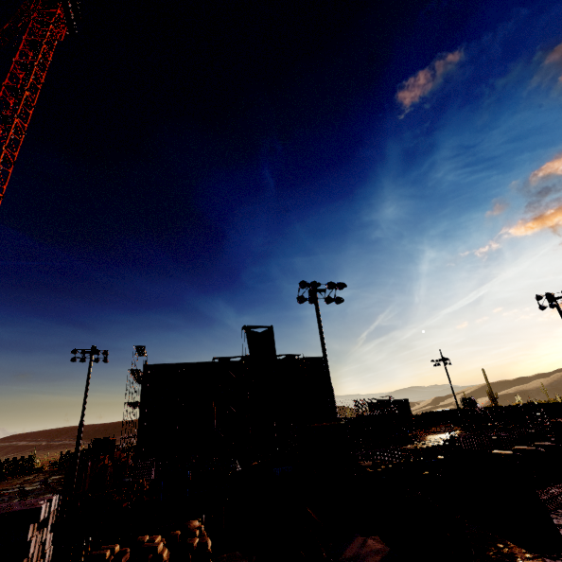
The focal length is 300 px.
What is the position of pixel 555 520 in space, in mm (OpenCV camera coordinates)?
(10540, 9213, 11983)

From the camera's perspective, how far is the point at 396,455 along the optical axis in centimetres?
3677

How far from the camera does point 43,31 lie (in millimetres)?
43935

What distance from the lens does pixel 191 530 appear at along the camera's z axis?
10692 mm

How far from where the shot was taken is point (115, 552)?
992 centimetres

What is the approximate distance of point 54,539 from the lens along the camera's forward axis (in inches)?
745

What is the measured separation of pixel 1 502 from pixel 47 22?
6061 centimetres

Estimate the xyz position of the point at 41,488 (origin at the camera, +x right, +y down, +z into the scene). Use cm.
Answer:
(-2600, 2254, 3273)

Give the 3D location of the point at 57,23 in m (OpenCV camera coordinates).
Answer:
(-35.47, -40.81, 46.62)

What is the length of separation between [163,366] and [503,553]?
1355 inches

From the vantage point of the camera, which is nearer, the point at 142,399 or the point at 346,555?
the point at 346,555

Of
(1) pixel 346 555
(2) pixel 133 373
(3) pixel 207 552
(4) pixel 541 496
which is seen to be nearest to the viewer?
(3) pixel 207 552

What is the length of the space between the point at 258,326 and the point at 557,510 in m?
32.6

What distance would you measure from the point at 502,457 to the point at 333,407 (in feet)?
22.2

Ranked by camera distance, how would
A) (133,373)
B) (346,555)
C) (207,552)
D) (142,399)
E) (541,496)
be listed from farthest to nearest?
(133,373) → (142,399) → (541,496) → (346,555) → (207,552)

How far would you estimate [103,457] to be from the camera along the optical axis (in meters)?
28.8

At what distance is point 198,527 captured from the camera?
36.2ft

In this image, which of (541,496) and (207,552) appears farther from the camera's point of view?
(541,496)

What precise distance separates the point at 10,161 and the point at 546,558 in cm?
5219

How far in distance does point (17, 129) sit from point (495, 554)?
180 feet

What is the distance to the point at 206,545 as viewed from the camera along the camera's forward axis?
949 centimetres

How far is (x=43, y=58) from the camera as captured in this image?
4282cm
